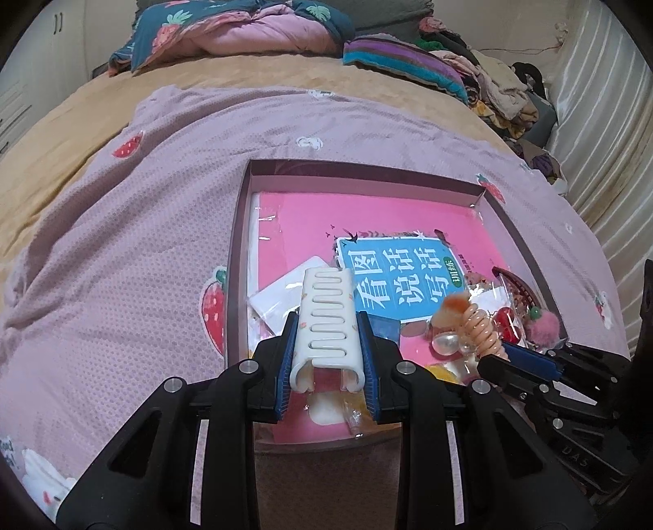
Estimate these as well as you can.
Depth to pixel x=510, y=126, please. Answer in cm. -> 119.7 cm
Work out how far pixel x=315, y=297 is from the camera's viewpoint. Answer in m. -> 0.121 m
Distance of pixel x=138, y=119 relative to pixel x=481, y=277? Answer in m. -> 0.528 m
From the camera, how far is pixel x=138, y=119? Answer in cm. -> 28.0 cm
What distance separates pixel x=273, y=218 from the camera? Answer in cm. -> 22.2 cm
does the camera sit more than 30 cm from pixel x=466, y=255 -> no
